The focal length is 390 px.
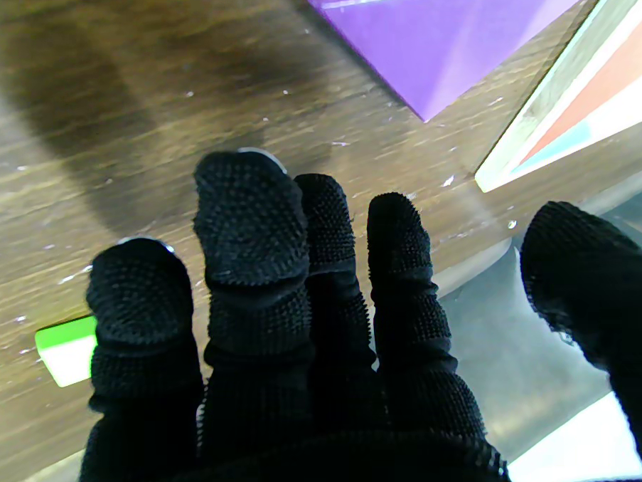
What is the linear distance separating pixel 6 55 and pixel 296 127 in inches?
2.64

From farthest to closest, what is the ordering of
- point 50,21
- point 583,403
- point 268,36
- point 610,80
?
1. point 583,403
2. point 610,80
3. point 268,36
4. point 50,21

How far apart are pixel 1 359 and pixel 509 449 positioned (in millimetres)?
468

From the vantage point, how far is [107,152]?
8.7 cm

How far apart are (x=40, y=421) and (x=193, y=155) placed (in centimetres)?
23.6

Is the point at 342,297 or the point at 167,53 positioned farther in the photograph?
the point at 342,297

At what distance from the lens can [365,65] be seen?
10.3cm

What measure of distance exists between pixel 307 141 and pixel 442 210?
16.0 centimetres

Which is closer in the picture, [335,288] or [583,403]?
[335,288]

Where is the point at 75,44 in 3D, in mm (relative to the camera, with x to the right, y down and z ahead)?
(-42, -33, 64)

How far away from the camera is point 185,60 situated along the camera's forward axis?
7.7 cm

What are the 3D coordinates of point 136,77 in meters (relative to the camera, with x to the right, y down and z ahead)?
(-0.036, -0.032, 0.075)

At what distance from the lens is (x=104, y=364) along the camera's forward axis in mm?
77

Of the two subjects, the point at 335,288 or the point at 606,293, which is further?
the point at 335,288

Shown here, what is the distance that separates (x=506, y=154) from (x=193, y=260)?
0.15 meters

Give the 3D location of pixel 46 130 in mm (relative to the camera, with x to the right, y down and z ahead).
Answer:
(-54, -22, 75)

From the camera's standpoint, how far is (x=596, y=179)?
44.8cm

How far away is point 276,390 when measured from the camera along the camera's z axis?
0.232 ft

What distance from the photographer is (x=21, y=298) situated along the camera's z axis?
0.12 metres

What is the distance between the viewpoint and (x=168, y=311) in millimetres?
74

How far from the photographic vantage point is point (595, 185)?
49.1 centimetres

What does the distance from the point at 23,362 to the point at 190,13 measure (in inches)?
6.26

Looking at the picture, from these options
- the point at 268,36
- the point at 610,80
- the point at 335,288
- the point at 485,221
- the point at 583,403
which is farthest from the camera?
the point at 583,403
